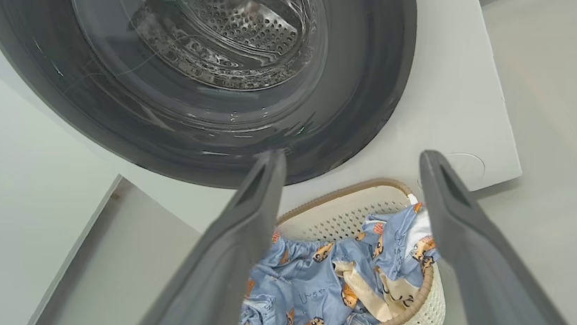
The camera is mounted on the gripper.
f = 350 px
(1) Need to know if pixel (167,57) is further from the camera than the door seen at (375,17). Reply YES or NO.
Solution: YES.
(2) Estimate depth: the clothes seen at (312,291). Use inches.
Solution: Maybe 22.8 in.
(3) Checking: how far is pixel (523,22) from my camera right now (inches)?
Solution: I'd estimate 32.1 in.
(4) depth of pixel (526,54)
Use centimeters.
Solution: That's 73.1 cm.
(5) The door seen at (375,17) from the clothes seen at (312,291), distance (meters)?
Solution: Just about 0.435 m.
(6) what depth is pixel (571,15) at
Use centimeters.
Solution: Roughly 72.6 cm.
